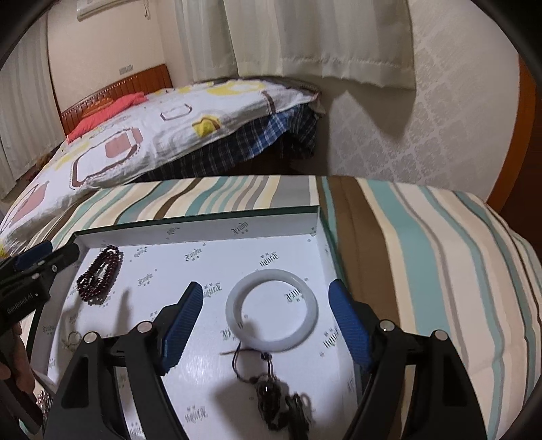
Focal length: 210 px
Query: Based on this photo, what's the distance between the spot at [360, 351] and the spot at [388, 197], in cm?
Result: About 25.2 centimetres.
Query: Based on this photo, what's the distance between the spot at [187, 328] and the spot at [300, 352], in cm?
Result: About 8.7 centimetres.
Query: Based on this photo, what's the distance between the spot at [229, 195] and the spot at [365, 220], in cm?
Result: About 17.2 centimetres.
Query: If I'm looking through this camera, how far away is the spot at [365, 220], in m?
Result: About 0.211 metres.
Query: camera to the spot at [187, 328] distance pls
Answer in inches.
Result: About 3.4 inches.
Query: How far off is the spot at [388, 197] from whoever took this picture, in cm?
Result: About 25.4 centimetres.
